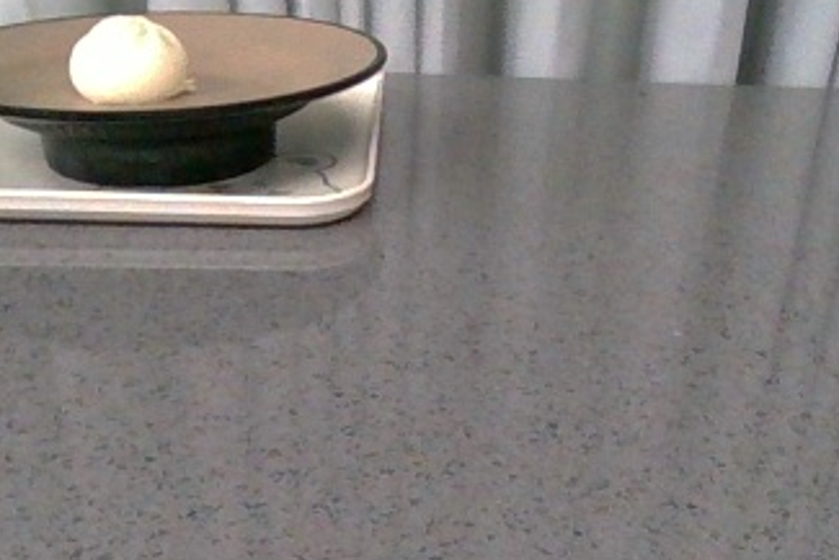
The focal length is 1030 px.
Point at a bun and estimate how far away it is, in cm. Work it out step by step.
Pixel: (127, 58)
Edges: (70, 60), (187, 60)
Size in pixels = 187 - 70 = 117 px
Actual size ≈ 5.4 cm
Distance = focal length · actual size / size in pixels = 1030 · 5.4 / 117 = 47.5 cm
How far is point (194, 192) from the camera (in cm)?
46.8
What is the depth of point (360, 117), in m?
0.575
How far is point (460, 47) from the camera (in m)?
0.696
